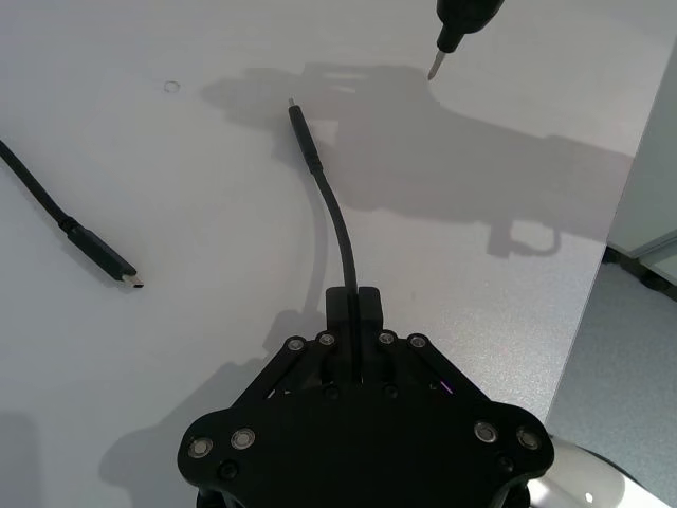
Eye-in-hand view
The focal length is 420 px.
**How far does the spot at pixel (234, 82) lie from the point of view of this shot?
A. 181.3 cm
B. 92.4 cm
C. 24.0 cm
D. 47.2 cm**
C.

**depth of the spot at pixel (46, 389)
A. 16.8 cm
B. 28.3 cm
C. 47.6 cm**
A.

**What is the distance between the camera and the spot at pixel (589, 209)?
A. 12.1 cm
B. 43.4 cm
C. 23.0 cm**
C.

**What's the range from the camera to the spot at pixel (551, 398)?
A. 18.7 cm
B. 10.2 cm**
A.

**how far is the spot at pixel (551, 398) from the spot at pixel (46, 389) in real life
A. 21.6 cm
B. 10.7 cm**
A.

